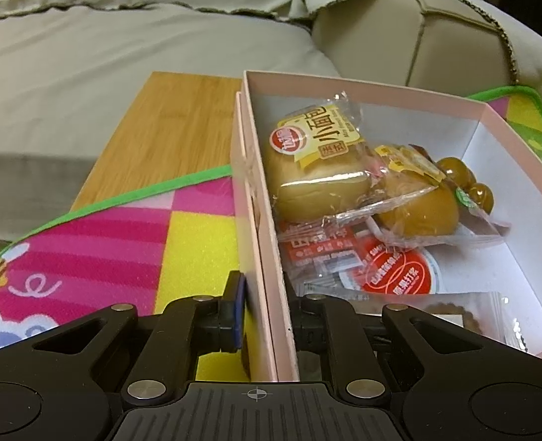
pixel (509,98) depth estimate	38.7 centimeters
viewer distance to pixel (492,124)	23.1 centimeters
pixel (26,200) camera range	42.6 centimeters
pixel (195,177) or pixel (64,285) in front	Pixel (64,285)
nearest pick (pixel (342,134), pixel (155,34))	Pixel (342,134)
line length pixel (64,285) to pixel (155,34)	58.6 centimeters
